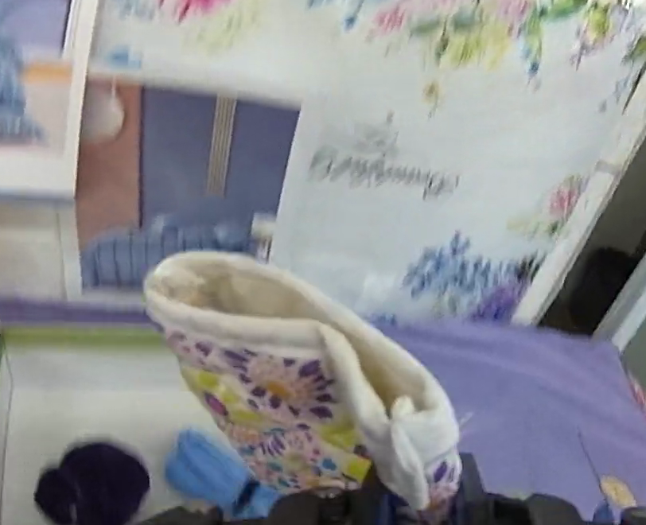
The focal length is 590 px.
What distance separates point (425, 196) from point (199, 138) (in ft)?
0.70

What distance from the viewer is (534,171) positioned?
1.774 ft

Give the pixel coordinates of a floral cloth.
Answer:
(294,383)

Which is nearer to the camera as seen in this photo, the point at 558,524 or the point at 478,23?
the point at 558,524

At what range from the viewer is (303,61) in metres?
0.43

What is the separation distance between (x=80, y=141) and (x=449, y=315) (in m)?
0.41

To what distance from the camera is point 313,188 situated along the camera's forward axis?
50.6cm

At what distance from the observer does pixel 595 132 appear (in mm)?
528

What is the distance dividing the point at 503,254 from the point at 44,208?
1.480ft

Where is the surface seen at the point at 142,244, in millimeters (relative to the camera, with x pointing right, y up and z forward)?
(-160, 18, 509)

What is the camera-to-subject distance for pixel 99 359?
46.5 cm

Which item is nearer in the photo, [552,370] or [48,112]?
[48,112]

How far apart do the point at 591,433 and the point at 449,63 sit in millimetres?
413

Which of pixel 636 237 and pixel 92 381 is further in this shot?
pixel 636 237

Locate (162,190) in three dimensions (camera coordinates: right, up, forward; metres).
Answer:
(-0.132, 0.060, 0.471)

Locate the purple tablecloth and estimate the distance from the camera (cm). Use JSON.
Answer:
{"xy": [539, 398], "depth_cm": 59.2}

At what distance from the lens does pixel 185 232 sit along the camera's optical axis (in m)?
0.50

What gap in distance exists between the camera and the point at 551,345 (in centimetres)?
64.9

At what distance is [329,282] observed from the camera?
57.6cm

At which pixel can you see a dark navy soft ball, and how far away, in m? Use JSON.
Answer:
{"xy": [91, 490], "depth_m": 0.364}
